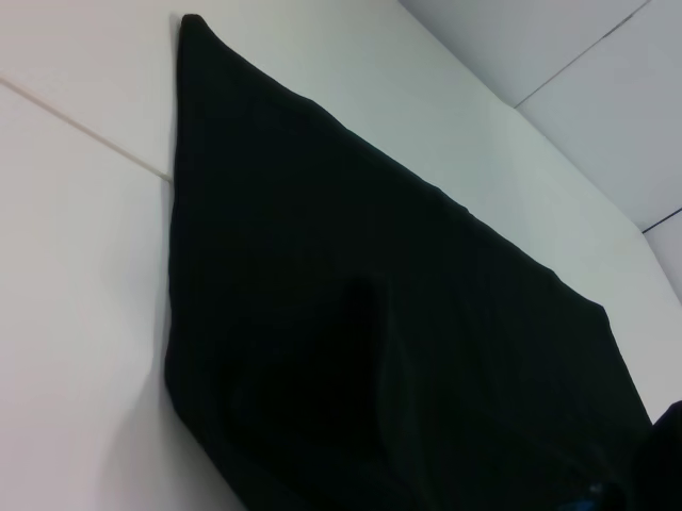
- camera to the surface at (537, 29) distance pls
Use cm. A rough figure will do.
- Approximately 88 cm.
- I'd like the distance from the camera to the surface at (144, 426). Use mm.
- Approximately 232 mm.
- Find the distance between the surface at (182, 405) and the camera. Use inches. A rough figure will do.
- Approximately 10 in.
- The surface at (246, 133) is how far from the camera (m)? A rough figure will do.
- Approximately 0.38 m.
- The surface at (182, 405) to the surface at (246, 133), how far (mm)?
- Approximately 185 mm.
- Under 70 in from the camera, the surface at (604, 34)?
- Yes.
